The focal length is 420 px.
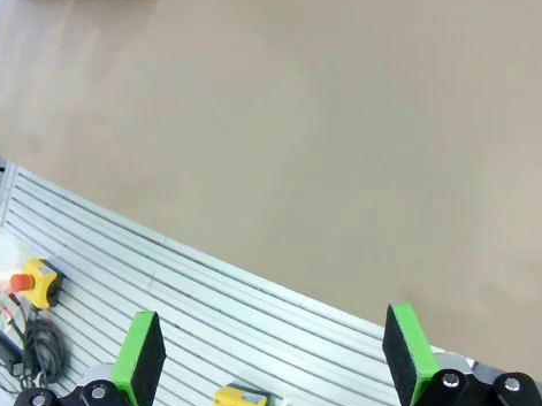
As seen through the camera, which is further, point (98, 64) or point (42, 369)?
point (42, 369)

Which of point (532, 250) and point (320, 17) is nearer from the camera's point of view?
point (532, 250)

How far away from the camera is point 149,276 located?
0.712 metres

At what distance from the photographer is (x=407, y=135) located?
1.467 feet

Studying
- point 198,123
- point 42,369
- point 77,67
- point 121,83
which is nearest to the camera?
point 198,123

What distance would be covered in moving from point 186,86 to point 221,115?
73 mm

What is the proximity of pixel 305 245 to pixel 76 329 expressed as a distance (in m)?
0.565

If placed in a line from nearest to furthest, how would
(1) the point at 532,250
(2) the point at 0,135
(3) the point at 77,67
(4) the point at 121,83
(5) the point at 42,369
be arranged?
1. (1) the point at 532,250
2. (4) the point at 121,83
3. (3) the point at 77,67
4. (2) the point at 0,135
5. (5) the point at 42,369

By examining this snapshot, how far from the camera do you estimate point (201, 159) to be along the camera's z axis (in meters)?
0.535

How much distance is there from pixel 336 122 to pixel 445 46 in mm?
161

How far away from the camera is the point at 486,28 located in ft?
1.374

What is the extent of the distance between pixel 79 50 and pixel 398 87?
0.528m

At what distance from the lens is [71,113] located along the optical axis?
0.631 m

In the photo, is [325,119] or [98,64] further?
[98,64]

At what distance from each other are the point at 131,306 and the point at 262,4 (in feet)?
1.825

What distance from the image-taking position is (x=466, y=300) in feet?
1.350

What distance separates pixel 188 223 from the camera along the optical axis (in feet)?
1.756

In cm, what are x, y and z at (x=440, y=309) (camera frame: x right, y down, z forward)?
(18.4, 11.7, 42.1)

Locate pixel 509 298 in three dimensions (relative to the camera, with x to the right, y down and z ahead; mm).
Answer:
(257, 104, 395)

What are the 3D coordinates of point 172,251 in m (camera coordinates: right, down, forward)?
(-0.168, 0.082, 0.698)

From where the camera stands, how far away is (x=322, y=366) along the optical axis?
591 millimetres

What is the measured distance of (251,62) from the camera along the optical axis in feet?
1.708

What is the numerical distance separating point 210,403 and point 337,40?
1.947 ft
